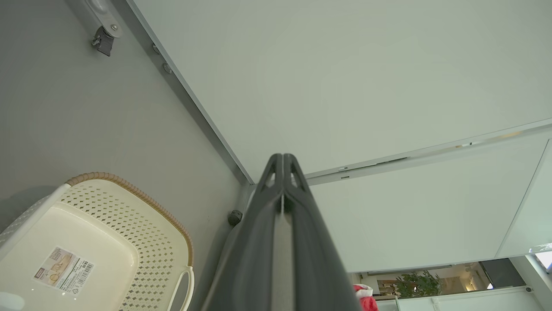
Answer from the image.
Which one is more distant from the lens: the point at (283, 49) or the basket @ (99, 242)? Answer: The point at (283, 49).
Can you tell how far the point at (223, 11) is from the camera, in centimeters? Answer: ~55 centimeters.
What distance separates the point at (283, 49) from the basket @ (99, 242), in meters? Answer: ~0.64 meters.
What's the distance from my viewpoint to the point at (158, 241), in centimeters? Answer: ~46 centimeters.
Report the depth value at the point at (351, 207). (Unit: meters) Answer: ~1.02 meters.
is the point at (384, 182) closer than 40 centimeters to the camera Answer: No.
